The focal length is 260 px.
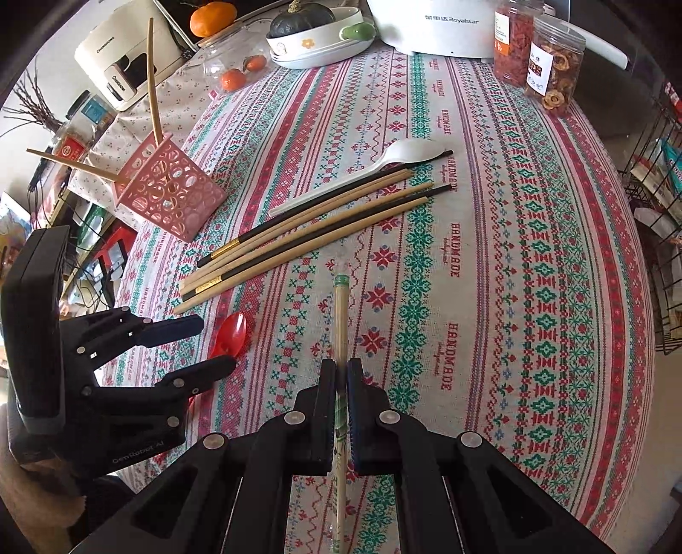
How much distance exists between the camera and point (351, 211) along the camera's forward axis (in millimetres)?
187

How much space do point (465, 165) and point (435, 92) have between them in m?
0.122

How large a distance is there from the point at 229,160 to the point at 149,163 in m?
0.120

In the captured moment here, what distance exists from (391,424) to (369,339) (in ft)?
0.303

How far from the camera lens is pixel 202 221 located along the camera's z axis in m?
0.232

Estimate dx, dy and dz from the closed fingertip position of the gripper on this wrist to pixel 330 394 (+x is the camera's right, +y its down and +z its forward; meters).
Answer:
(-0.005, -0.004, -0.042)

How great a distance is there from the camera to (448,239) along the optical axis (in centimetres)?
16.5

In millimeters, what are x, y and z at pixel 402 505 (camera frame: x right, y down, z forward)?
(14, 47, 45)

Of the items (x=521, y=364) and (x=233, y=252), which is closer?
(x=521, y=364)

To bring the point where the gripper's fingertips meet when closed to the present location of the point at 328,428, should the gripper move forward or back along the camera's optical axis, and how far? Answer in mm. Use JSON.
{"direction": "back", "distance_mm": 59}

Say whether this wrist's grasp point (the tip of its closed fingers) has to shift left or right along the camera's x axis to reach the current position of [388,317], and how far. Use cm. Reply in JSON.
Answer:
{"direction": "right", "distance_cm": 2.7}

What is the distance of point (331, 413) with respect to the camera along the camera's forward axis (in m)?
0.078

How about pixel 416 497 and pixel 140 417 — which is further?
pixel 140 417

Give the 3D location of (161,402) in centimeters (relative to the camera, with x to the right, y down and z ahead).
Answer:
(-10.0, 5.7, 11.1)

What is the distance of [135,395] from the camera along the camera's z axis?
10.4 cm

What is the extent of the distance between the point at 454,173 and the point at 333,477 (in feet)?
0.773

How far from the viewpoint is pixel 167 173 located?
6.67 inches

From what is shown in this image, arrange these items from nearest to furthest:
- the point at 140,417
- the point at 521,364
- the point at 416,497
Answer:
the point at 416,497 < the point at 140,417 < the point at 521,364

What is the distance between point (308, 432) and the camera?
6.9cm

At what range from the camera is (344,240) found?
0.186 metres

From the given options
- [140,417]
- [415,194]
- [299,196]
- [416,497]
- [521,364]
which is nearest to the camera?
[416,497]

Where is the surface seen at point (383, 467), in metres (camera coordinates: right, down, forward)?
(0.011, 0.046, 0.061)

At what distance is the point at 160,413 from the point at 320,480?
10.6cm

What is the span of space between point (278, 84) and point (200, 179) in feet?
0.749

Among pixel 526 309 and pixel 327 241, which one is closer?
pixel 526 309

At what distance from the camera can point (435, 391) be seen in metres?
0.141

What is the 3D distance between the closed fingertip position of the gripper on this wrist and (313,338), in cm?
4.8
